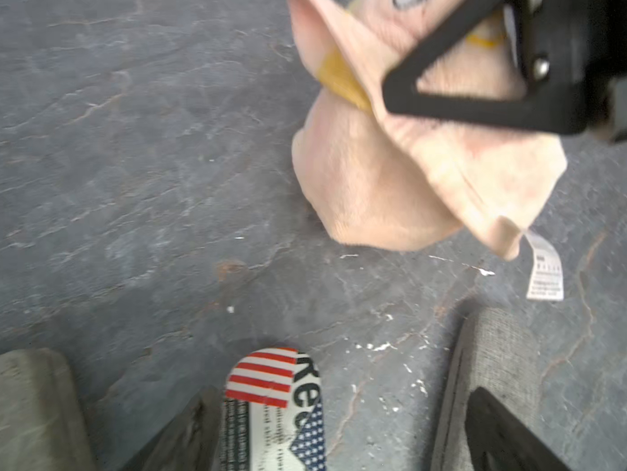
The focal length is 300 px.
Prompt: Is the smaller grey block seen at x=2, y=439 right of the gripper or left of it?
Response: Left.

Prompt: How far to go forward till I'm level with the smaller grey block seen at x=2, y=439 in inches?
Response: 1.0in.

